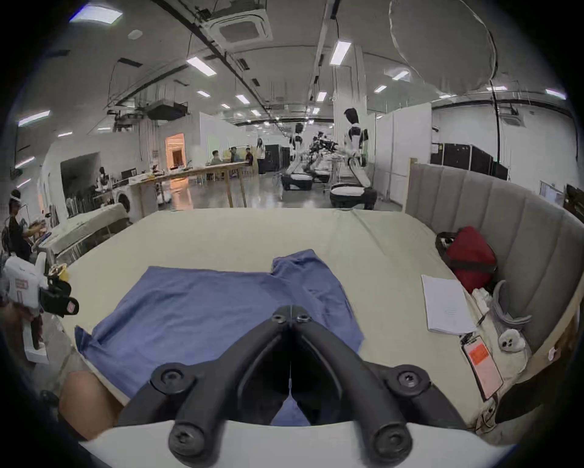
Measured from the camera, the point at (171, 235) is 0.77m away.
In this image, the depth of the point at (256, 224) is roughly 0.87m.
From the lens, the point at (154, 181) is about 1.78m away.
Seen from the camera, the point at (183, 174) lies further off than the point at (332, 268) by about 1.24m.
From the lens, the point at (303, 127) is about 3.52m away.
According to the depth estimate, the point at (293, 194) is 3.63m from the camera.
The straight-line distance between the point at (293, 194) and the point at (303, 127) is 1.65m.
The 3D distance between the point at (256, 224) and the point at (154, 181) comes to 2.02m.
